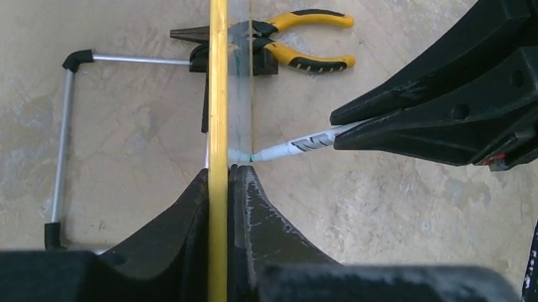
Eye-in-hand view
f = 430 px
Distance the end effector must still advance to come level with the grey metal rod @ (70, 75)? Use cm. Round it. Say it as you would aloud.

Sixteen centimetres

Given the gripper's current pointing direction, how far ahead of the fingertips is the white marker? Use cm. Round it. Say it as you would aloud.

Eight centimetres

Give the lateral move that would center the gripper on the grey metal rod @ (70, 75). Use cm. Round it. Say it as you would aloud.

Left fourteen centimetres

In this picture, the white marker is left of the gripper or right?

Right

